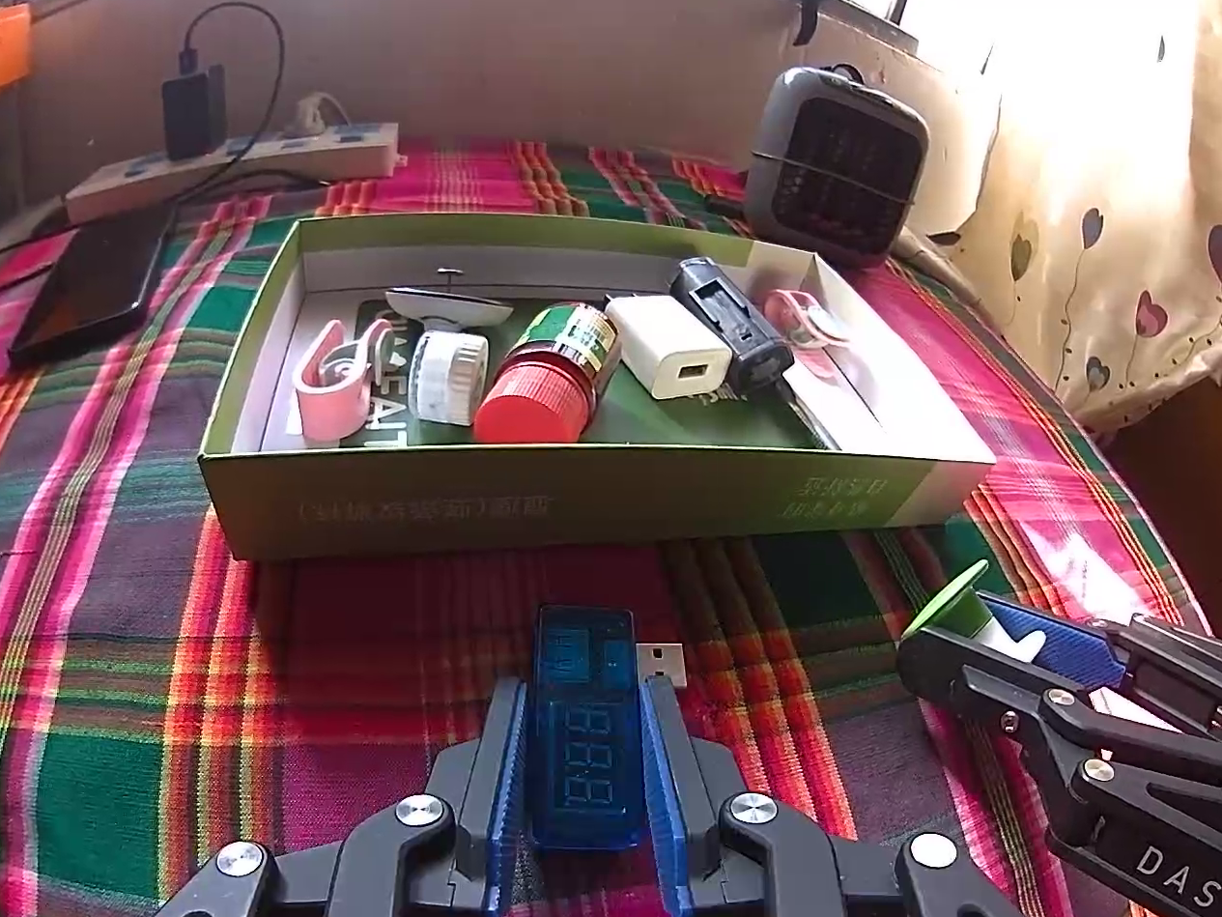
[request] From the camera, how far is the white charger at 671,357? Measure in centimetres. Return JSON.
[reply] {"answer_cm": 19}
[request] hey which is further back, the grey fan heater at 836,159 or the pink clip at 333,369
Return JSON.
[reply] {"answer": "grey fan heater"}
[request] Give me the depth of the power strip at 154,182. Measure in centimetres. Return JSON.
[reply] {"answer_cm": 27}
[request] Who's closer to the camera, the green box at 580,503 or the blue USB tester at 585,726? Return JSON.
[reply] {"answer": "blue USB tester"}
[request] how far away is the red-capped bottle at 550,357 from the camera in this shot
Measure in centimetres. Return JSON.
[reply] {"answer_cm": 16}
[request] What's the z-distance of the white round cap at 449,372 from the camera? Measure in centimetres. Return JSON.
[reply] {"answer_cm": 16}
